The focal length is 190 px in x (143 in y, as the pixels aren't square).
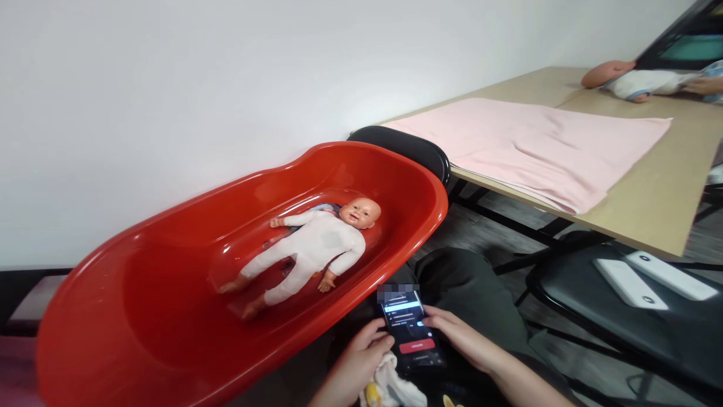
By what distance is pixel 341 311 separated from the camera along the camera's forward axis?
0.300m

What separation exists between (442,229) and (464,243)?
0.152 metres

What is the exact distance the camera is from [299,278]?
17.70 inches

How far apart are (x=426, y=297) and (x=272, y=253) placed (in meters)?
0.424

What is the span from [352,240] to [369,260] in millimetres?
92

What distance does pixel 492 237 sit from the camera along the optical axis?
1167 millimetres

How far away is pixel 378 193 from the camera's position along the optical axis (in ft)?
1.819

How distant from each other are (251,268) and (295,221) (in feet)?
0.636

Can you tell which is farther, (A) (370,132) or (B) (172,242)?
(A) (370,132)

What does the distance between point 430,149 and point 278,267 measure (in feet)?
1.945

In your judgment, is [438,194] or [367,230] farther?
[367,230]

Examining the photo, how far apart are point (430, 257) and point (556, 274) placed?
369 millimetres

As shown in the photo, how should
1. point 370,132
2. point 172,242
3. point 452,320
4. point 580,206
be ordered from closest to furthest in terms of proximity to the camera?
point 452,320 → point 580,206 → point 172,242 → point 370,132

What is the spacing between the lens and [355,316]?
40.9 cm

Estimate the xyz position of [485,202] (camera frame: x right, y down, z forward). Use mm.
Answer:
(887, -12, 1378)

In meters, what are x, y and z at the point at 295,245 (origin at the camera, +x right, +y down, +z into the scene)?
(-0.175, 0.149, 0.488)

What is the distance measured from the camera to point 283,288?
0.441 meters

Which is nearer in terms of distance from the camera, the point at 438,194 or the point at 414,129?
the point at 438,194

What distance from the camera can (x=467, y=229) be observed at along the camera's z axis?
3.903ft

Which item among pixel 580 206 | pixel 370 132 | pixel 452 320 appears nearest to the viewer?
pixel 452 320

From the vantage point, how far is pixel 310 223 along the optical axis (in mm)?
535

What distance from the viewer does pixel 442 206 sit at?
0.418 metres

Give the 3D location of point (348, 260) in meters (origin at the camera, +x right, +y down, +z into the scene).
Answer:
(-0.035, 0.202, 0.497)
